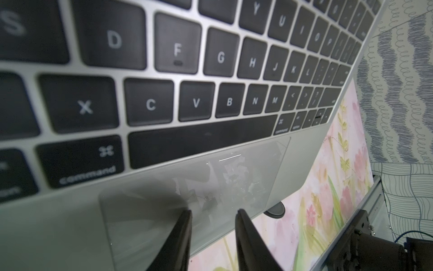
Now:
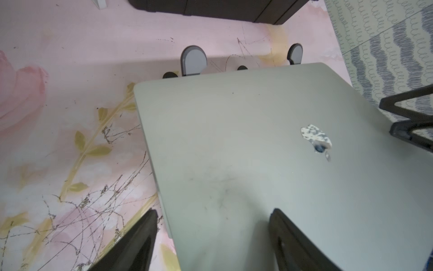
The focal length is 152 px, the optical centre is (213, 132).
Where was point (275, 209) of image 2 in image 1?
moved
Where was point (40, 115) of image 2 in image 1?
out of view
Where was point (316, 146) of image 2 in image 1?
out of view
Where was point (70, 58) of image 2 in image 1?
out of view
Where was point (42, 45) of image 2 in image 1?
out of view
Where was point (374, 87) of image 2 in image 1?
[375, 93]
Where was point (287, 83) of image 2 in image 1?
out of view
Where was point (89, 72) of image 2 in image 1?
out of view
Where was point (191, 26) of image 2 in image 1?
out of view
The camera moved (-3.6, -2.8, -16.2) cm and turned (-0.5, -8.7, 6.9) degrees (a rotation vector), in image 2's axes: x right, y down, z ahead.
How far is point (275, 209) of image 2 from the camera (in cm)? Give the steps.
In image 1: it moved, so can't triangulate
Estimated depth ≈ 9.1 cm
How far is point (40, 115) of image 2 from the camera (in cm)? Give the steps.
In image 1: out of view, so can't triangulate
Estimated depth ≈ 20.2 cm
